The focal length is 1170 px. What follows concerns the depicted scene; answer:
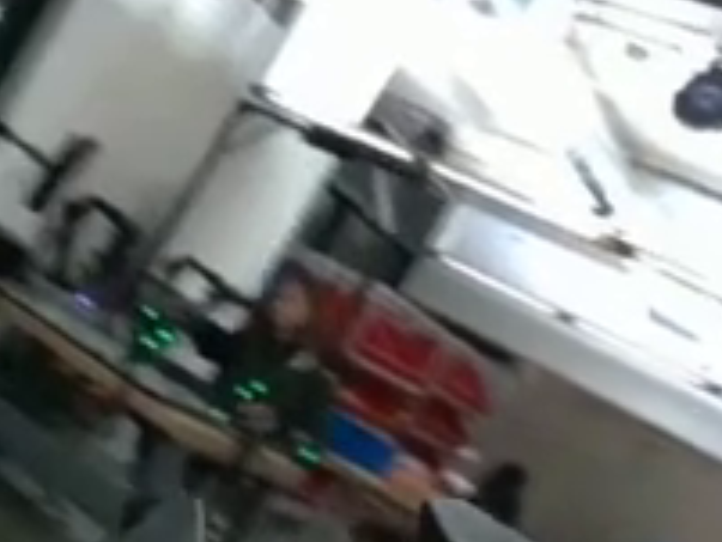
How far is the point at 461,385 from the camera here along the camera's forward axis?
197.29 inches

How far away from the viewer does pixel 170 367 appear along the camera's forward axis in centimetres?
383.2

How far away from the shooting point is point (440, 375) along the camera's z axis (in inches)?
197.77

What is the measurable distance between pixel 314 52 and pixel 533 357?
155.3 cm

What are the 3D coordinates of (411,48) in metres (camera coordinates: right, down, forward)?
(0.188, -0.900, 4.914)

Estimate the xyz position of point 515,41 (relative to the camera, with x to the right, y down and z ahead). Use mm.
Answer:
(613, -931, 4973)

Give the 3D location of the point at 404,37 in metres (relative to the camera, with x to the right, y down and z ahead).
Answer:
(0.159, -0.945, 4.915)

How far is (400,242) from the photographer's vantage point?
16.635 ft

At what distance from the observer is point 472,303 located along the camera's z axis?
16.546 feet

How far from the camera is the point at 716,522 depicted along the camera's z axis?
4.796 m

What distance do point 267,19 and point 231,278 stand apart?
1.064 metres

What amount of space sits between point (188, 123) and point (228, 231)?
0.469 m

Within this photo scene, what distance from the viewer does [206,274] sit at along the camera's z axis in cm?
461.9

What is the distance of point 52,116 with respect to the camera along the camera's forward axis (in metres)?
4.804

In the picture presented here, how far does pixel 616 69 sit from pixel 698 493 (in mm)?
1737

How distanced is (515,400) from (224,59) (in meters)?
1.856

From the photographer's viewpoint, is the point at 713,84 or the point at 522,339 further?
the point at 522,339

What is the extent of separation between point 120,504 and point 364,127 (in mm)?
2146

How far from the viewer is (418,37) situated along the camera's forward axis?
492.1 cm
